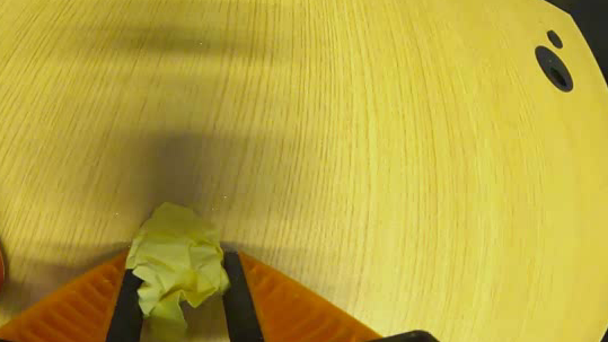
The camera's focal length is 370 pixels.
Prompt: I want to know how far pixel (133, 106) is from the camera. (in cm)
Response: 16.7 centimetres

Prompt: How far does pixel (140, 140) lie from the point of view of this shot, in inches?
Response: 6.4 inches

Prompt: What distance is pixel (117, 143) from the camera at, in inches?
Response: 6.2 inches

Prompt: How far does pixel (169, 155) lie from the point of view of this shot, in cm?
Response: 16.5 centimetres

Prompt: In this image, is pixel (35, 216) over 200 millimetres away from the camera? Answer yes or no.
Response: no

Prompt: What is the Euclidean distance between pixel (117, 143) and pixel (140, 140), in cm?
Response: 1.2 centimetres

